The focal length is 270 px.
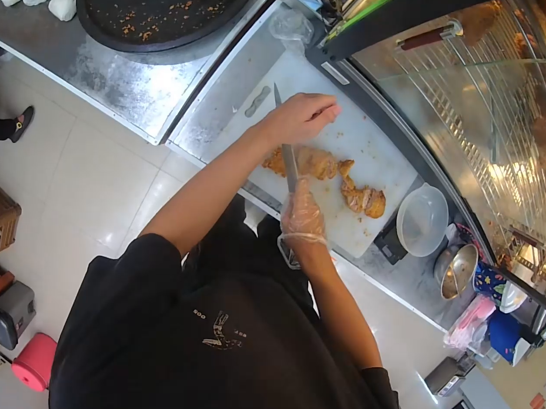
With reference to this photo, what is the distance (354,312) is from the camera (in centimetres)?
40.4

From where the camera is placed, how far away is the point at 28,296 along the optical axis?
1315 mm

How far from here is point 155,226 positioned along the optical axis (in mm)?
347

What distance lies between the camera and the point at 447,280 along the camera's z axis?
2.389 feet

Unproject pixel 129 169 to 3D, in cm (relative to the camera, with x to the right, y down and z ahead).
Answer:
(-74.8, -18.9, 126.0)

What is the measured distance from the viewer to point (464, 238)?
65.5 centimetres

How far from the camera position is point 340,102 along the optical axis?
1.782ft

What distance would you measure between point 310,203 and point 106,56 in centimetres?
52.2

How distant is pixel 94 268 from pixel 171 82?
15.10 inches

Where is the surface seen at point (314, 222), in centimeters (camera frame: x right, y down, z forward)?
(7.1, 3.1, 45.9)

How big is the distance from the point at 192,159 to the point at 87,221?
108.3 centimetres

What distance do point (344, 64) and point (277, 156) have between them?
8.86 inches

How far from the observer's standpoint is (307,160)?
55.3 cm

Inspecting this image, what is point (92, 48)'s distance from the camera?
16.27 inches

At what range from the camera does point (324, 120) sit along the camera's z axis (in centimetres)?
40.6

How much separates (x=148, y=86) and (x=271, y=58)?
26.2cm

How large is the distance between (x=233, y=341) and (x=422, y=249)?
57.8 centimetres

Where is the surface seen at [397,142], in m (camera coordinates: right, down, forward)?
(0.294, -0.144, 0.571)
